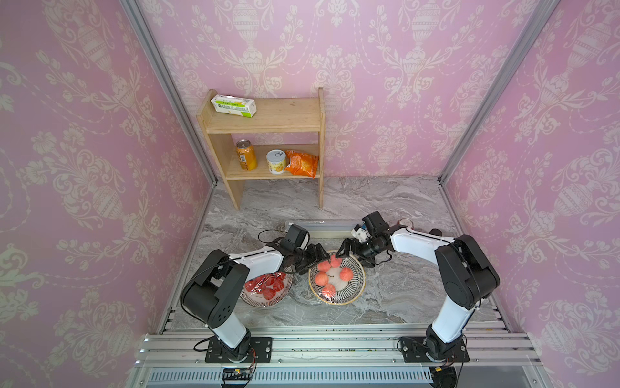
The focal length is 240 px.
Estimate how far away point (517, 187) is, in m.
0.823
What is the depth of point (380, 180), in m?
1.234
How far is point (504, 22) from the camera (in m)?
0.742
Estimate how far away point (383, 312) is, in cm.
82.6
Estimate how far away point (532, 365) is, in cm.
72.7
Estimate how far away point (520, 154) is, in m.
0.805
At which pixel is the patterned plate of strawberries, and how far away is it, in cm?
(266, 291), 83.7 cm
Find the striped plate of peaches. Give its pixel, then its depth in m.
(337, 280), 0.888 m
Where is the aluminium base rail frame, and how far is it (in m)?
(304, 356), 0.748 m
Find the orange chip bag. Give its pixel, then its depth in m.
(298, 164), 0.922 m
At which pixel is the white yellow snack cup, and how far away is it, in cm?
(276, 159), 92.3 cm
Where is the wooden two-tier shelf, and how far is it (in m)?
(219, 119), 0.821 m
